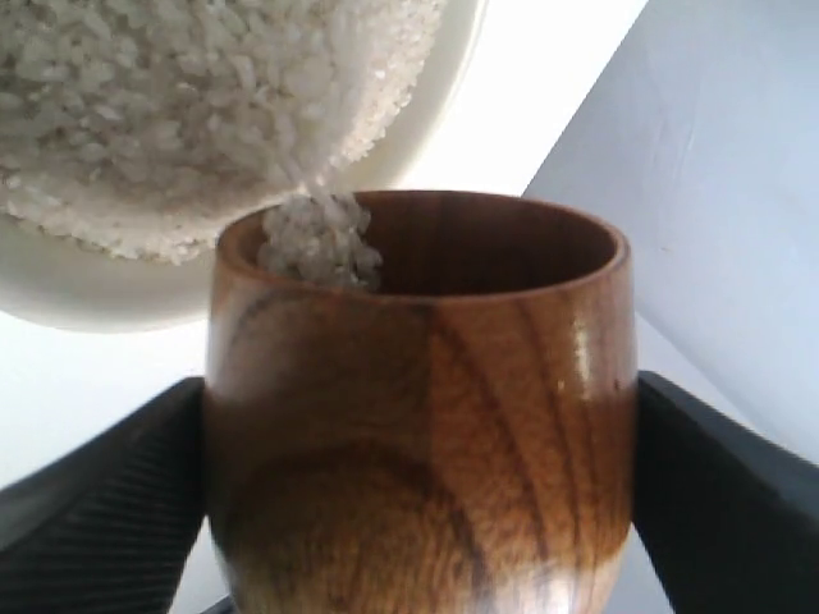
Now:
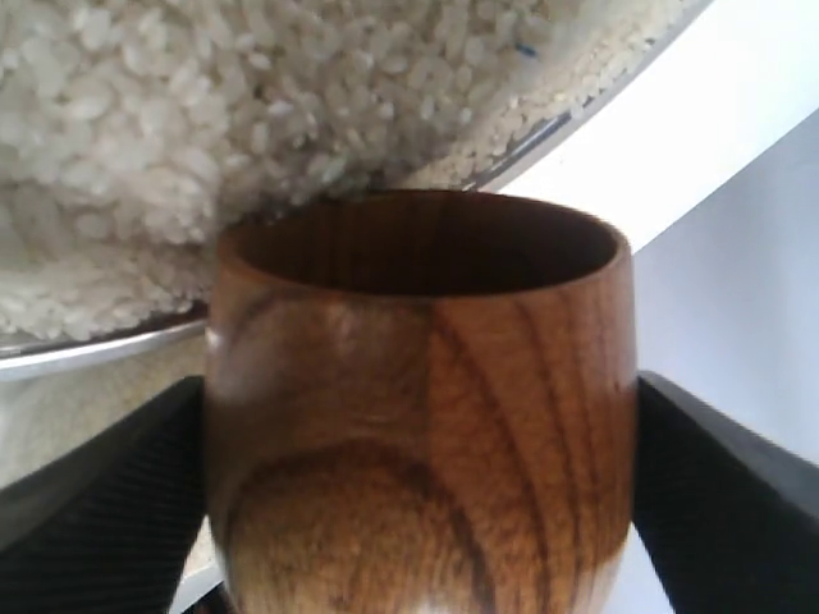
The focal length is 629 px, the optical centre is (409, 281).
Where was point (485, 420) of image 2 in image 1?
moved
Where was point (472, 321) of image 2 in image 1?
moved
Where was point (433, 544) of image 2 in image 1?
moved
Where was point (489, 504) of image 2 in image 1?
moved
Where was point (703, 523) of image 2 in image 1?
on the gripper
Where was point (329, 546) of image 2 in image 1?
moved
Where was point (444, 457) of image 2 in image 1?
moved
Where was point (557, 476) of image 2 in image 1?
moved
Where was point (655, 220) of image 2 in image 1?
out of view
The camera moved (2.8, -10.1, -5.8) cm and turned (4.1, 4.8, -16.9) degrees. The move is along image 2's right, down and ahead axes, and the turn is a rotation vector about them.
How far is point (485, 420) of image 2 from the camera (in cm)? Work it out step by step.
In image 1: it moved, so can't triangulate
Depth ≈ 7.8 cm
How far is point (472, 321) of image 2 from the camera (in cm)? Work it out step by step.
In image 1: it moved, so can't triangulate
Depth ≈ 7.6 cm
